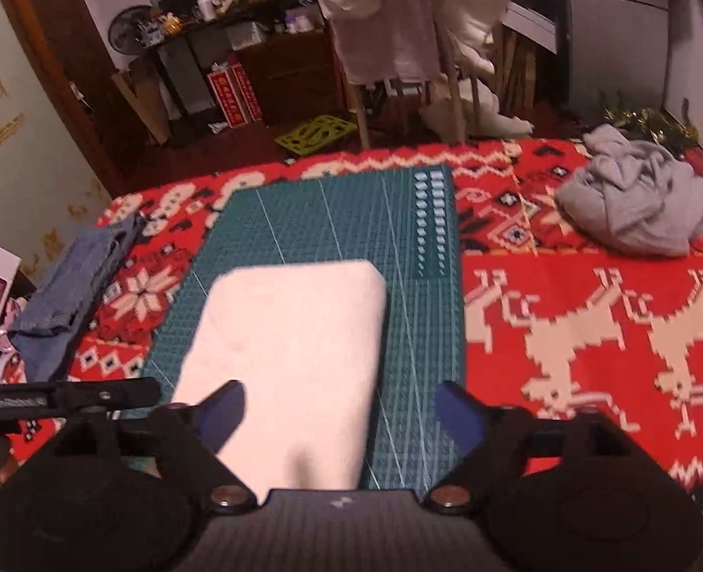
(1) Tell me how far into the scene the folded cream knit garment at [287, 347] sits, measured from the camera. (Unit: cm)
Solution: Estimated at 26.1 centimetres.
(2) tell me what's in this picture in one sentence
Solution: a gripper is over a table with a red patterned cloth, where a white folded fabric item lies on a green gridded mat, with denim and a crumpled grey cloth nearby and a cluttered room behind.
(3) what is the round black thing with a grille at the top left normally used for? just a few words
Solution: blowing air to cool people
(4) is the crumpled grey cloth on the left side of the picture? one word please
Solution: no
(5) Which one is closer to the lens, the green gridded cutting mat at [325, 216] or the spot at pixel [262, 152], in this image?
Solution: The green gridded cutting mat at [325, 216] is in front.
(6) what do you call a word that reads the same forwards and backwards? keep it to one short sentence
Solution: it's called a palindrome.
